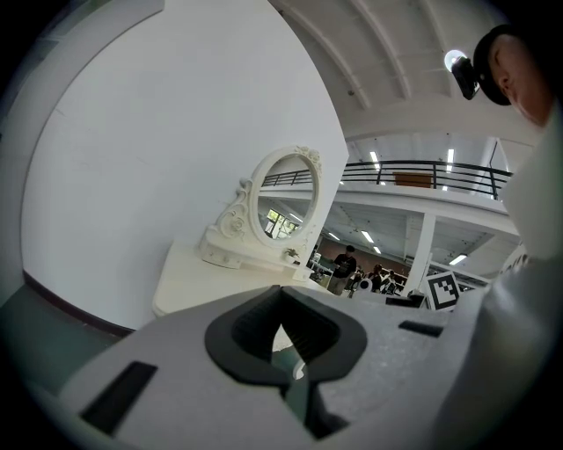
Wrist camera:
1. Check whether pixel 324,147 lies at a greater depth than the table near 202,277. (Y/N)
Y
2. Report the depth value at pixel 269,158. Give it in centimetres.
approx. 67.8 centimetres
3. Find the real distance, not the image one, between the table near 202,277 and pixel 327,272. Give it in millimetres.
approx. 5800 millimetres
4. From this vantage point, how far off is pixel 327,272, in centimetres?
approx. 530.5 centimetres
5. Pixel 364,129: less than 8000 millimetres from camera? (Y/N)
Y
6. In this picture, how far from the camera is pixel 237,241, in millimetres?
approx. 662 millimetres
